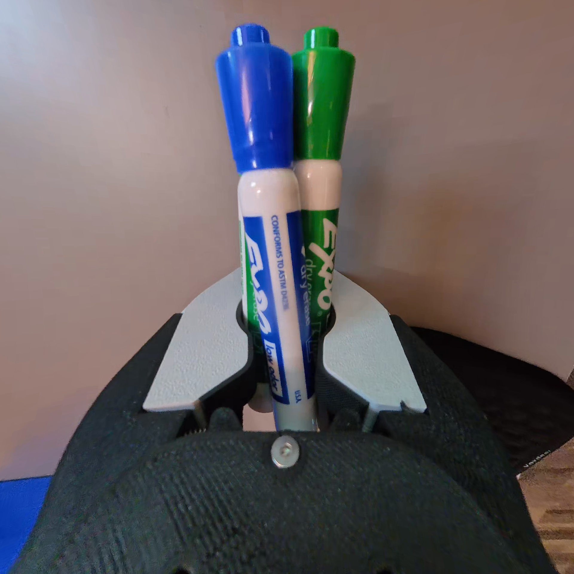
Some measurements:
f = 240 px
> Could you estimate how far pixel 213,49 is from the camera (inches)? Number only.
4.1
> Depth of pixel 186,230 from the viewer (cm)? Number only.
14.0
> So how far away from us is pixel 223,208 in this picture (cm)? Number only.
13.4
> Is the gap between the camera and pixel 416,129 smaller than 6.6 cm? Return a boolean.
False
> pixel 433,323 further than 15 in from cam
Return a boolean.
False
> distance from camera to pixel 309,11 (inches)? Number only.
3.9
